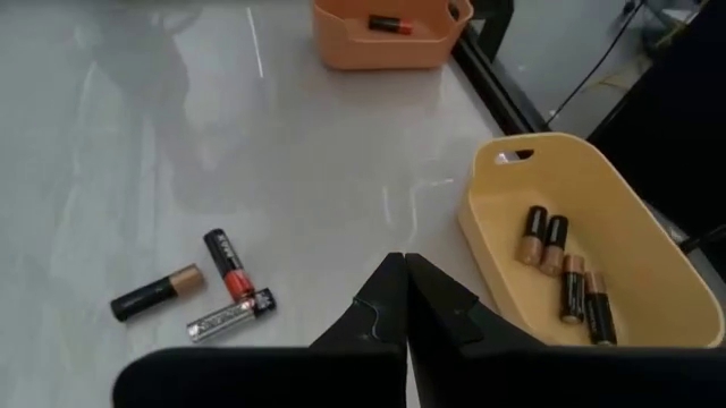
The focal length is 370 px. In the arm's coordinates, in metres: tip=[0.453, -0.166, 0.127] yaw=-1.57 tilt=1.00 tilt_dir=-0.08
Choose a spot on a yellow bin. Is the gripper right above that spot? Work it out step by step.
Yellow bin: at (647, 245)
Spot straight below the gripper: (356, 370)
Gap right in the picture: about 0.177 m
Gap up in the picture: about 0.068 m
Picture right, in the arm's axes = (cos(yaw), sin(yaw)) = (cos(-1.57), sin(-1.57)) = (0.001, -1.000)
Picture up, in the arm's axes = (-sin(yaw), cos(yaw)) = (1.000, 0.001)
Move = gap right * picture right + gap up * picture up = 0.177 * (0.001, -1.000) + 0.068 * (1.000, 0.001) = (0.068, -0.177) m
New position = tip + move = (0.453, -0.166) + (0.068, -0.177) = (0.521, -0.343) m
Distance to move = sqrt(0.068^2 + (-0.177)^2) = 0.190 m
Lined up (within 0.02 m)? 0.190 >= 0.02, so no
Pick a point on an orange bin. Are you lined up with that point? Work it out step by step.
Orange bin: at (339, 41)
Spot straight below the gripper: (356, 370)
Gap right in the picture: about -0.026 m
Gap up in the picture: about 0.272 m
Picture right, in the arm's axes = (cos(yaw), sin(yaw)) = (cos(-1.57), sin(-1.57)) = (0.001, -1.000)
Picture up, in the arm's axes = (-sin(yaw), cos(yaw)) = (1.000, 0.001)
Move = gap right * picture right + gap up * picture up = -0.026 * (0.001, -1.000) + 0.272 * (1.000, 0.001) = (0.272, 0.026) m
New position = tip + move = (0.453, -0.166) + (0.272, 0.026) = (0.725, -0.140) m
Distance to move = sqrt(0.272^2 + 0.026^2) = 0.273 m
Lined up (within 0.02 m)? 0.273 >= 0.02, so no
